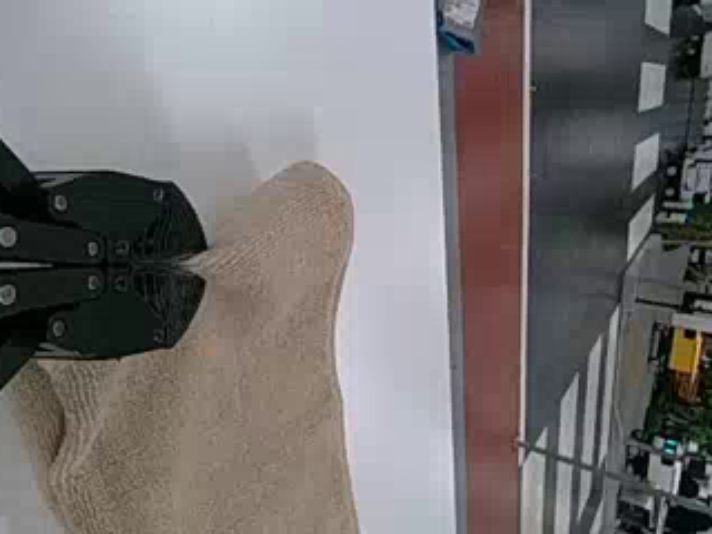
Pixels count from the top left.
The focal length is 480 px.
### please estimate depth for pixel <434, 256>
461 millimetres

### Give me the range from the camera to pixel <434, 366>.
488 millimetres

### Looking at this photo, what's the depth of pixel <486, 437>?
3146 millimetres

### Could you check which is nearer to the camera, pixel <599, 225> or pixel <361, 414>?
Pixel <361, 414>

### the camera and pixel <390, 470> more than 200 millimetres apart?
Yes

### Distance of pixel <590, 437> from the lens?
5506 millimetres

